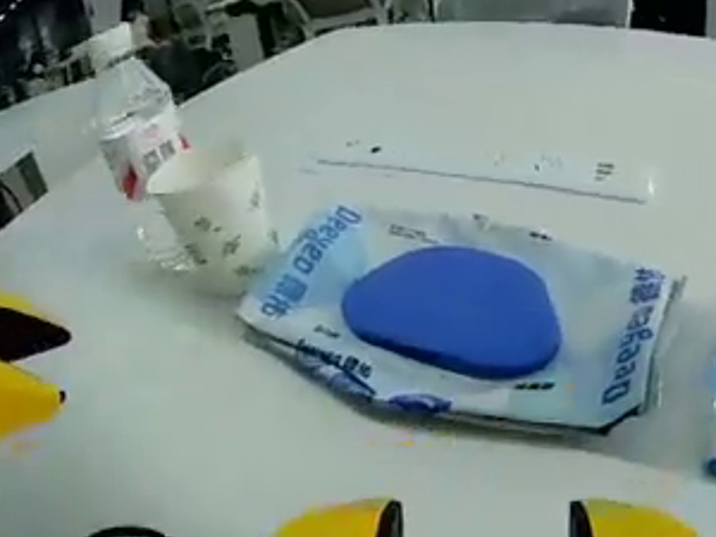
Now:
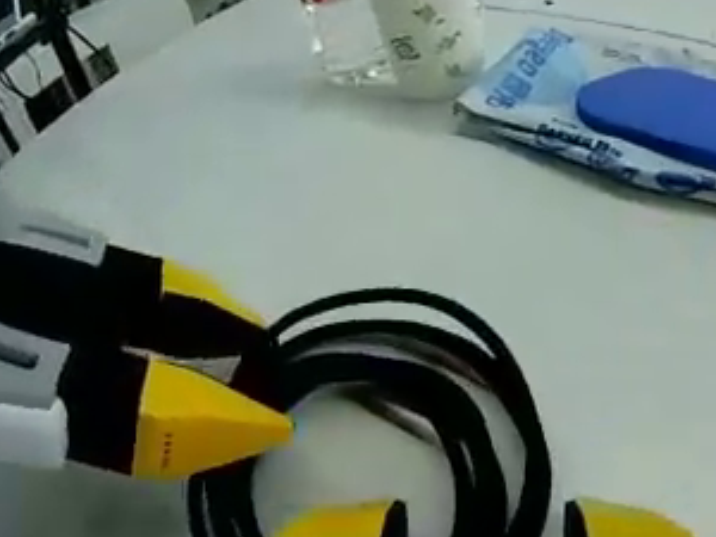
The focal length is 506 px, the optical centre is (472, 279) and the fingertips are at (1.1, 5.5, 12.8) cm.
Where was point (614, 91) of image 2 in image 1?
[380, 290]
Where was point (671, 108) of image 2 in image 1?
[436, 305]
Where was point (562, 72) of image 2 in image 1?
[339, 265]
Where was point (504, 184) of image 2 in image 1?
[267, 406]
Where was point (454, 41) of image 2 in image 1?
[237, 244]
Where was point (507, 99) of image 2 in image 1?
[281, 304]
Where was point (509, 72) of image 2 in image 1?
[285, 273]
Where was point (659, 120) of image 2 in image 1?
[416, 325]
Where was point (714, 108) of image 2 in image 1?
[485, 296]
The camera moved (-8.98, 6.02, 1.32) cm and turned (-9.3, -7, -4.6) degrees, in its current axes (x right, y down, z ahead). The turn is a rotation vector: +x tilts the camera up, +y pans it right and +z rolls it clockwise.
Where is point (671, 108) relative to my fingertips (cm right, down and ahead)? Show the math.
Same point in image 1: (436, 305)
Lens distortion: too large to triangulate
Estimated depth ~ 23.5 cm
Right of the camera ~ 10.2 cm
Down from the camera ~ -8.8 cm
From the fingertips = (right, down, depth) - fingertips = (10.2, -8.8, 23.5) - (1.1, 5.5, 12.8) = (9.1, -14.3, 10.7) cm
Would the fingertips close on that exact spot? no
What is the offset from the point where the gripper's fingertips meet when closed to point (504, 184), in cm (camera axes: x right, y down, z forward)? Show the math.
Same point in image 1: (267, 406)
Lens distortion: too large to triangulate
Estimated depth ~ 23.2 cm
Right of the camera = (x - centre x) * depth / focal length = (504 - 472) * 23.2 / 506 = 1.5 cm
Down from the camera = (y - centre y) * depth / focal length = (184 - 279) * 23.2 / 506 = -4.4 cm
From the fingertips = (right, down, depth) - fingertips = (1.5, -4.4, 23.2) - (1.1, 5.5, 12.8) = (0.4, -9.9, 10.4) cm
Would the fingertips close on that exact spot? no
